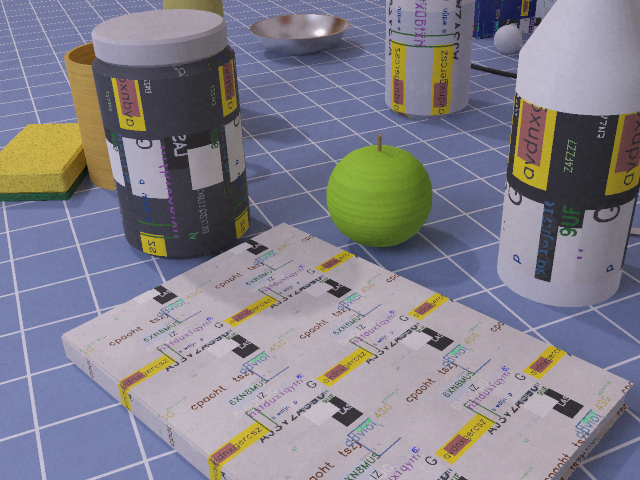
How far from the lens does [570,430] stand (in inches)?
11.90

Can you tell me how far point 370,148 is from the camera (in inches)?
17.62

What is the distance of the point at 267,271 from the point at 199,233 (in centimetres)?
5.7

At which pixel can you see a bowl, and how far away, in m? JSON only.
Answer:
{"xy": [300, 30], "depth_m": 0.898}

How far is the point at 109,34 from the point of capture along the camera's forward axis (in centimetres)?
40.3

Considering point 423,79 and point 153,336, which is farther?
point 423,79

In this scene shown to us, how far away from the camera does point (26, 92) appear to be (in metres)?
0.762

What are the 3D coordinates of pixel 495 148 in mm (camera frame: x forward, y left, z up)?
(592, -144, 75)

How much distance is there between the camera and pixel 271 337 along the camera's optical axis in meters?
0.364

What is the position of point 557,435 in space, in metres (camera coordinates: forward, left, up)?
(0.300, -0.099, -0.081)

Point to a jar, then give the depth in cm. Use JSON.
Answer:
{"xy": [173, 130], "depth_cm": 41.0}

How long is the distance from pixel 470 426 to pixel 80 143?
39.6 centimetres

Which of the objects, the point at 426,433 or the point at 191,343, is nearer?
the point at 426,433

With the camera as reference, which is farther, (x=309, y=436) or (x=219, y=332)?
(x=219, y=332)

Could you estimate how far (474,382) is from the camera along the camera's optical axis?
1.082 feet

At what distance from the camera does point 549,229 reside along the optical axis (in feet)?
1.252

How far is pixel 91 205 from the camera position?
52.9cm

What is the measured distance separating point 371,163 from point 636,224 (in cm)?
18.7

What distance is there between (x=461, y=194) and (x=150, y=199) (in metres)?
0.223
